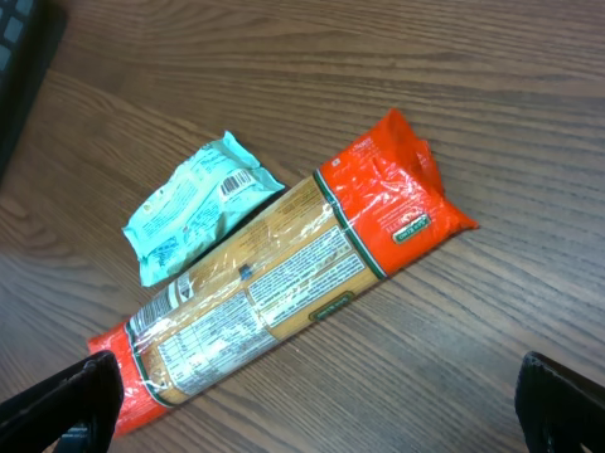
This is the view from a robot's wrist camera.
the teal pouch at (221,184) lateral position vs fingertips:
Left: 0.074 meters.
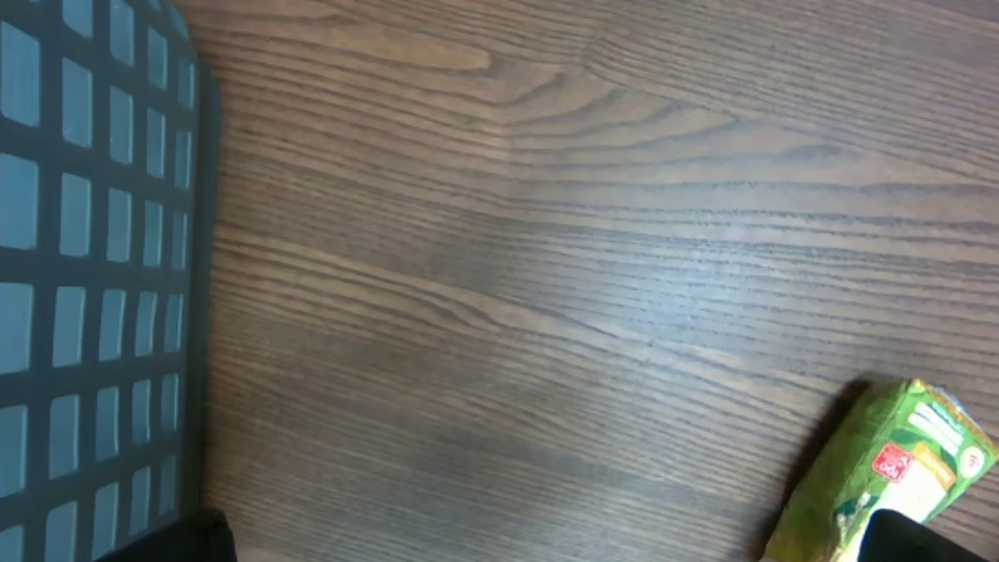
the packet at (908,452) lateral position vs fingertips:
Right: 0.166 meters.
